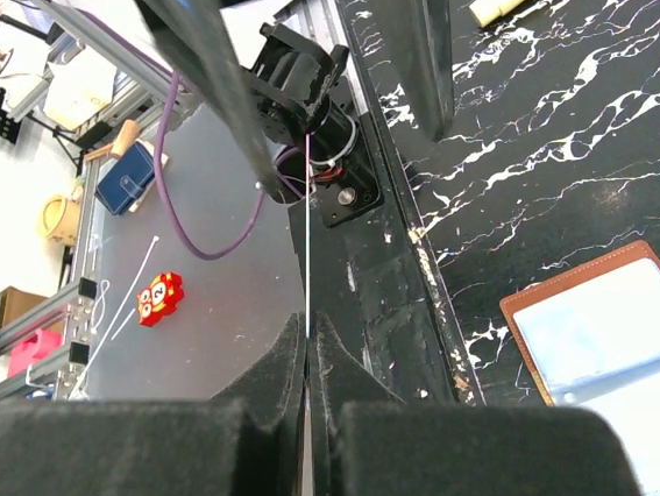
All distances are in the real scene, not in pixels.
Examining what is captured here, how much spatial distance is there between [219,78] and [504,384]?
30.3cm

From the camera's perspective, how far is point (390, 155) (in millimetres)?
478

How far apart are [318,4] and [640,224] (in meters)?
0.533

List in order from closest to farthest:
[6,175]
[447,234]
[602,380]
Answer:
[602,380]
[447,234]
[6,175]

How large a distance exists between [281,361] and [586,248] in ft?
1.031

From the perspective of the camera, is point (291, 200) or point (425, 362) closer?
point (425, 362)

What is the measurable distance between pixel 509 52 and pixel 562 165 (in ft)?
0.467

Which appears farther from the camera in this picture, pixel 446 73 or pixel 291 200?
pixel 291 200

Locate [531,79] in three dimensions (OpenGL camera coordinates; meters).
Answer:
(0.182, 0.152, -0.421)

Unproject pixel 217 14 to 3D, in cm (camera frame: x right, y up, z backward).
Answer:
(-2.7, 5.6, -11.0)

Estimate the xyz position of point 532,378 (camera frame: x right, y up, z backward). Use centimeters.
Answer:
(14.3, -9.3, -32.4)

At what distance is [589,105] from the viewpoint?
1.253 ft

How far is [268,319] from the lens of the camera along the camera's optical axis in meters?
0.482

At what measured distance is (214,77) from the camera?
0.376 ft

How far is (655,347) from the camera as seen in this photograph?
28.5 cm

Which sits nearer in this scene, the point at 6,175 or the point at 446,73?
the point at 446,73

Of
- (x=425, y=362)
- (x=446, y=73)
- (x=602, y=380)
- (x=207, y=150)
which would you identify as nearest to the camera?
(x=446, y=73)

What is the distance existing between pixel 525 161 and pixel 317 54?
8.03 inches

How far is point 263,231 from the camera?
54.1 cm

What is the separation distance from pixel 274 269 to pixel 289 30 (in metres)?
0.239

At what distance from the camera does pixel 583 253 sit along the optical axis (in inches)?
13.35

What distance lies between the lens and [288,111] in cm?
40.5

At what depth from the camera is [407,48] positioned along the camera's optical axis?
12.6 cm
